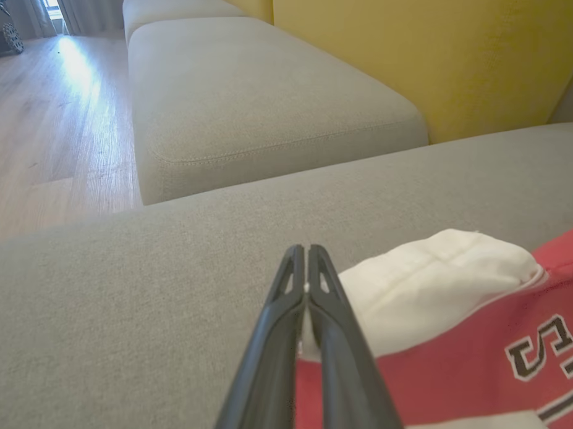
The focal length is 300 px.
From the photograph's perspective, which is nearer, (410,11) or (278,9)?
(410,11)

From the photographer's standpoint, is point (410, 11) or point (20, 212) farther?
point (20, 212)

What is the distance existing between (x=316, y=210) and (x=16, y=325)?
259 millimetres

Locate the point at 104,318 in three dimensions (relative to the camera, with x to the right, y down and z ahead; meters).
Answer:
(-0.132, 0.076, 0.221)

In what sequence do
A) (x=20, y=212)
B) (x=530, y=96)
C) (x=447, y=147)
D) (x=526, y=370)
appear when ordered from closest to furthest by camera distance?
(x=526, y=370) < (x=447, y=147) < (x=530, y=96) < (x=20, y=212)

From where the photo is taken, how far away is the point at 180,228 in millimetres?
298

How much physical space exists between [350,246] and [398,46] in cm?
63.2

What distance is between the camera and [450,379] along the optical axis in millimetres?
167

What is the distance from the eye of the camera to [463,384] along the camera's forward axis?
164mm

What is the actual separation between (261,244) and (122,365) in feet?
0.438

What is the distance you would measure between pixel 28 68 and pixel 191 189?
7.747 feet

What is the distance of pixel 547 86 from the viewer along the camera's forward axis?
0.588 metres

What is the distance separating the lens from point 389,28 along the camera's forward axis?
70.4 centimetres

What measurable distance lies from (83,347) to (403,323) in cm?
21.1

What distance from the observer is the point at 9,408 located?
176 millimetres

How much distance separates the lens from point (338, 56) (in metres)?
0.929

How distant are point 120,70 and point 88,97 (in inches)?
17.87

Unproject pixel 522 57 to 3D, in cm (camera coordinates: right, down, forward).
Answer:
(42.5, -28.6, 51.7)

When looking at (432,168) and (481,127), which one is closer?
(432,168)

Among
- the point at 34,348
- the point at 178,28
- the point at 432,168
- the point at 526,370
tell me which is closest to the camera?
the point at 526,370

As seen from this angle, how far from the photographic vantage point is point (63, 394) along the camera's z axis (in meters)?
0.181

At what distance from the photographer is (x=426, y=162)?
1.256 ft

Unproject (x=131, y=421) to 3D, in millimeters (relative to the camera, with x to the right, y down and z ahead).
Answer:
(-88, 118, 167)
